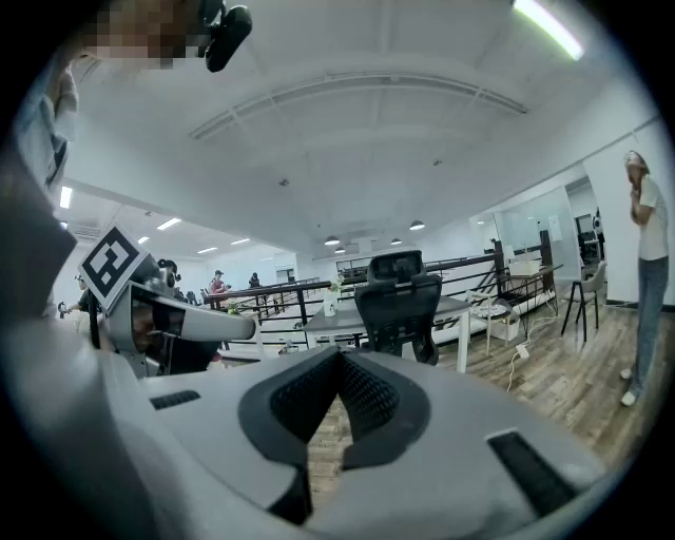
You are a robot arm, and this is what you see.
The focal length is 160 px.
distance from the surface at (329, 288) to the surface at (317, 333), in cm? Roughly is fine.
Close to 49 cm.
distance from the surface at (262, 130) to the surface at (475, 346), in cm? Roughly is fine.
Close to 407 cm.
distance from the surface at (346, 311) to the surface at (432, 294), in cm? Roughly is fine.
Close to 73 cm.
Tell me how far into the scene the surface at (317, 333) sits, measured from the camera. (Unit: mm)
Its depth is about 1008 mm.
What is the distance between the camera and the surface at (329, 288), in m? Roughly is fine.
Looks like 1.42 m.
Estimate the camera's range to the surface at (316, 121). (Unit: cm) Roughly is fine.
193 cm or so.
